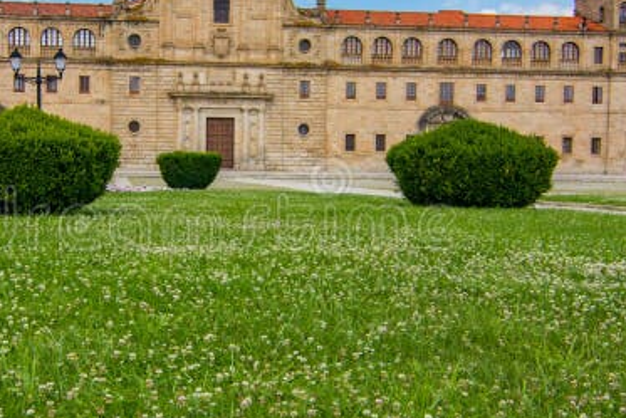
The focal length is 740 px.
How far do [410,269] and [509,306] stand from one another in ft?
5.97

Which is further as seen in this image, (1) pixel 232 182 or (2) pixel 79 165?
(1) pixel 232 182

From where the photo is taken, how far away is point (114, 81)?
53.6 metres

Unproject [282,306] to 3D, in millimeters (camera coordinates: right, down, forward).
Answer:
(-273, 839, 6391)

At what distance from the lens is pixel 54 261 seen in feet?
26.5

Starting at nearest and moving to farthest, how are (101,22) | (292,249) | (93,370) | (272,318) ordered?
(93,370)
(272,318)
(292,249)
(101,22)

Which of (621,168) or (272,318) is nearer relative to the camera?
(272,318)

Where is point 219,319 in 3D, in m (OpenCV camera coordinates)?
(-0.76, 0.88, 5.84)

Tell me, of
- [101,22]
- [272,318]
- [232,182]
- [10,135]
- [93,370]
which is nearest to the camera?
[93,370]

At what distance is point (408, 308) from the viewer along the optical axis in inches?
258

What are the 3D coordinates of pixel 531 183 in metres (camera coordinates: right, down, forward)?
(5.62, -0.66, 20.07)

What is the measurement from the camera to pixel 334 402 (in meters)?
4.13

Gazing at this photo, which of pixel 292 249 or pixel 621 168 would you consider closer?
pixel 292 249

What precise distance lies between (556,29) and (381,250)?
187 feet

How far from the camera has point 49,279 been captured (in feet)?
23.0

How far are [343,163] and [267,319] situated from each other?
52.1m

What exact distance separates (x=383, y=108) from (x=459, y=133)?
127 ft

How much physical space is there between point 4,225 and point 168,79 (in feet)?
144

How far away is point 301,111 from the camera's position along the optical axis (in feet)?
187

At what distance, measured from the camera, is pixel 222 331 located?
18.2 ft

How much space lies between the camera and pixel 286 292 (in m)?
6.88

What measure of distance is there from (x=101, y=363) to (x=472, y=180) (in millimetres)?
16183

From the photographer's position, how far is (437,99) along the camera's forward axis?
2348 inches
